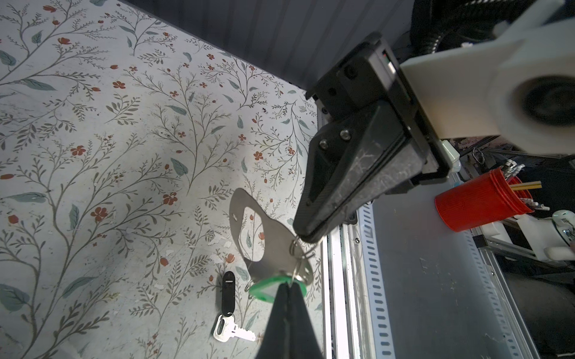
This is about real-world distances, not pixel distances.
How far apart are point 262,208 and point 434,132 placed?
0.260m

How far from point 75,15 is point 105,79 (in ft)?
0.490

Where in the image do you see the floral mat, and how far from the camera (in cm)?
[124, 156], 28.7 cm

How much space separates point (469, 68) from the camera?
89 mm

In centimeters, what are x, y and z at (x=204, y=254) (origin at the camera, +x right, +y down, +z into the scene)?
(-11.2, 9.4, 27.3)

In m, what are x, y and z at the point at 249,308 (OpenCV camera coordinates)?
(-0.050, 0.159, 0.266)

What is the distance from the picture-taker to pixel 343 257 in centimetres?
37.2

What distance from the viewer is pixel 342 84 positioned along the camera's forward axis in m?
0.122

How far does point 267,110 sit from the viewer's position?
45.6 centimetres

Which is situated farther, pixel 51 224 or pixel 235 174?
pixel 235 174

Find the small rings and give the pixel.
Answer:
(298, 250)

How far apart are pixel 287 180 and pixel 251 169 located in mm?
72

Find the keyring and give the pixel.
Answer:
(270, 245)

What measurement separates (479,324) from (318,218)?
577mm

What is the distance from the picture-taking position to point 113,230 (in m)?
0.244

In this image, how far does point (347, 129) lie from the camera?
12.5 cm

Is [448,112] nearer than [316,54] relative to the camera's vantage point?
Yes

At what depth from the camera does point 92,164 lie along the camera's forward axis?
265mm

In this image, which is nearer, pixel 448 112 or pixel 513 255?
pixel 448 112

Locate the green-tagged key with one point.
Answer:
[267, 290]

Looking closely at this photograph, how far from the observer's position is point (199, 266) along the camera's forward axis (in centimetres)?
26.4
